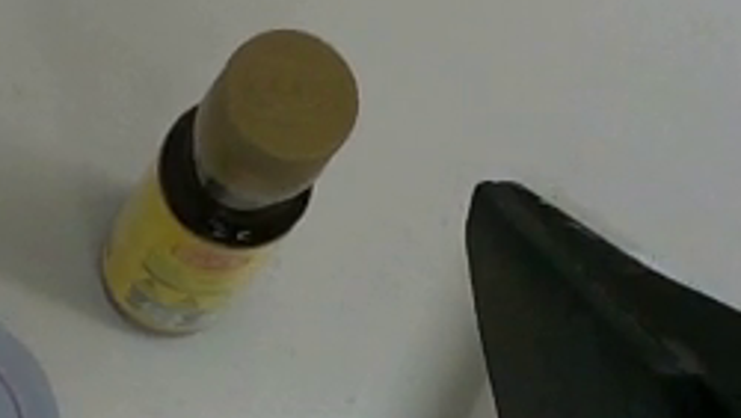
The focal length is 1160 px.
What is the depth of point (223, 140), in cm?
22.7
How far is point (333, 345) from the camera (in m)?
0.364
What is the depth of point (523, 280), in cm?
12.2
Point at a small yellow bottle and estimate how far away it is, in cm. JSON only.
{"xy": [244, 155], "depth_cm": 22.6}
